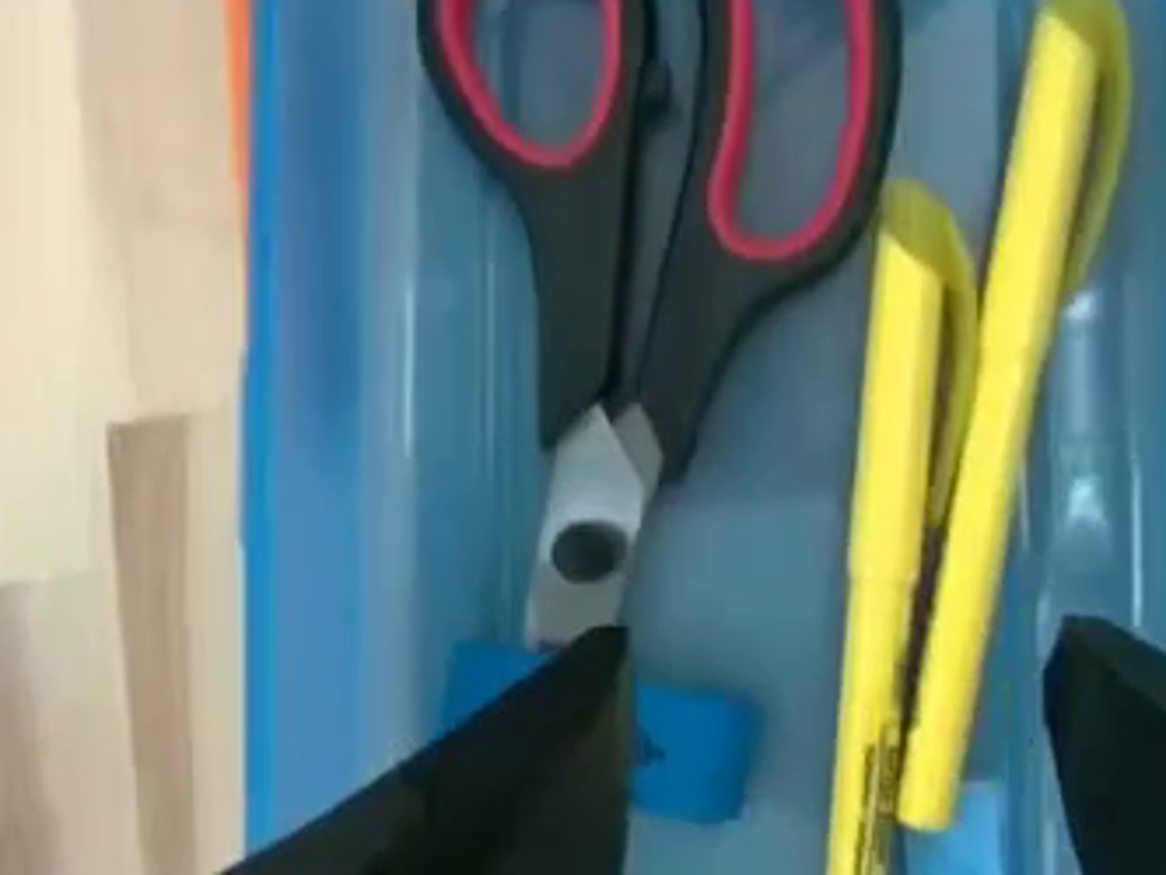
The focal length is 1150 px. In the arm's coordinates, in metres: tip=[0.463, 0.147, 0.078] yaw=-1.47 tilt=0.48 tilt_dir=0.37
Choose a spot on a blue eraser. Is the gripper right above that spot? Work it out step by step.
Blue eraser: pixel (954, 859)
Spot straight below the gripper: (857, 649)
Gap right in the image ~ 0.015 m
Gap up in the image ~ -0.033 m
Image right, in the arm's axes = (cos(yaw), sin(yaw)) = (cos(-1.47), sin(-1.47)) = (0.101, -0.995)
Image up, in the arm's axes = (-sin(yaw), cos(yaw)) = (0.995, 0.101)
Move = gap right * image right + gap up * image up = 0.015 * (0.101, -0.995) + (-0.033) * (0.995, 0.101) = (-0.031, -0.018) m
New position = tip + move = (0.463, 0.147) + (-0.031, -0.018) = (0.432, 0.129) m
Length of the move = sqrt((-0.031)**2 + (-0.018)**2) = 0.036 m
Lined up (within 0.02 m)? 0.036 >= 0.02, so no
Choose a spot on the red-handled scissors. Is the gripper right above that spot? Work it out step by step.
Red-handled scissors: pixel (621, 425)
Spot straight below the gripper: (857, 649)
Gap right in the image ~ -0.038 m
Gap up in the image ~ 0.035 m
Image right, in the arm's axes = (cos(yaw), sin(yaw)) = (cos(-1.47), sin(-1.47)) = (0.101, -0.995)
Image up, in the arm's axes = (-sin(yaw), cos(yaw)) = (0.995, 0.101)
Move = gap right * image right + gap up * image up = -0.038 * (0.101, -0.995) + 0.035 * (0.995, 0.101) = (0.031, 0.041) m
New position = tip + move = (0.463, 0.147) + (0.031, 0.041) = (0.494, 0.188) m
Length of the move = sqrt(0.031**2 + 0.041**2) = 0.051 m
Lined up (within 0.02 m)? 0.051 >= 0.02, so no
